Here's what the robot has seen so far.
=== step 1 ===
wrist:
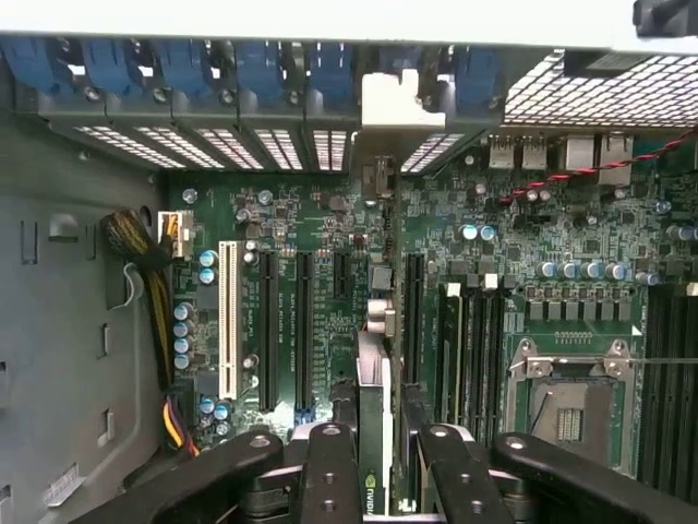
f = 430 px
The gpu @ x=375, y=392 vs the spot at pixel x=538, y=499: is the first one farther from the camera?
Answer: yes
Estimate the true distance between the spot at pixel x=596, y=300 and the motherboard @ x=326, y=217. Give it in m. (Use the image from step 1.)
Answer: approx. 0.163 m
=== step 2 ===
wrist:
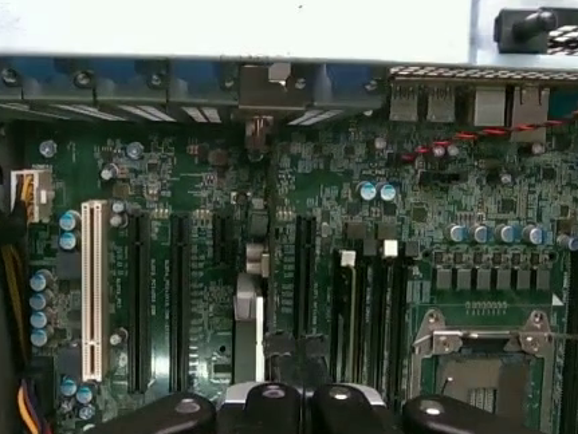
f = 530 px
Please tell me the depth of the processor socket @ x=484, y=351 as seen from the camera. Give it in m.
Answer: approx. 0.279 m
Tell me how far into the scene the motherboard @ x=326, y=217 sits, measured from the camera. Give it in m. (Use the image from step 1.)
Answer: approx. 0.241 m
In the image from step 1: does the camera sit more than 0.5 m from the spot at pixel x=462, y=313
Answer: no
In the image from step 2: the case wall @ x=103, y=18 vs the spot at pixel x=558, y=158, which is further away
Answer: the spot at pixel x=558, y=158
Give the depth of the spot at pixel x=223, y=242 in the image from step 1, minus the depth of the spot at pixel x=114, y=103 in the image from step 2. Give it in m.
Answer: 0.071 m
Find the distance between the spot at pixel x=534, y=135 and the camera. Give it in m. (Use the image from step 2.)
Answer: approx. 0.241 m
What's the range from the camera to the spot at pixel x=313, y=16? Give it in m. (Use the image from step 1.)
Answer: approx. 0.089 m
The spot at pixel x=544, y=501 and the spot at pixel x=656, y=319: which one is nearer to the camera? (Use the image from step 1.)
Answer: the spot at pixel x=544, y=501
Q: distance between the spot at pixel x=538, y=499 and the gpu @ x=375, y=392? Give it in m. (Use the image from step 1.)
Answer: approx. 0.056 m
